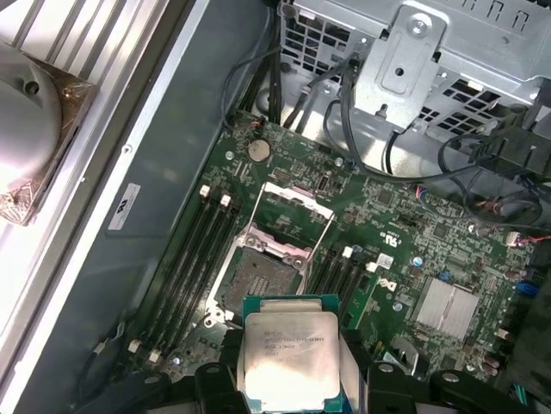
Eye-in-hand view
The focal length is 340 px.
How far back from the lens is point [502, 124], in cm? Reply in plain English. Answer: Looks like 26.0 centimetres.
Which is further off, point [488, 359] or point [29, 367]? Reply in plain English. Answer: That would be point [488, 359].
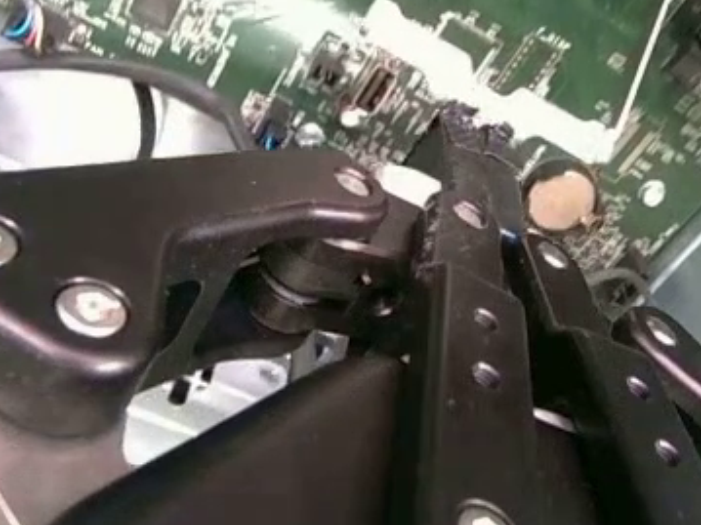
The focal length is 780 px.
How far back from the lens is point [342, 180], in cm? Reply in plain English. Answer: Looks like 11.3 centimetres.
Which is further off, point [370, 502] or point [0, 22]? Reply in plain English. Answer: That would be point [0, 22].
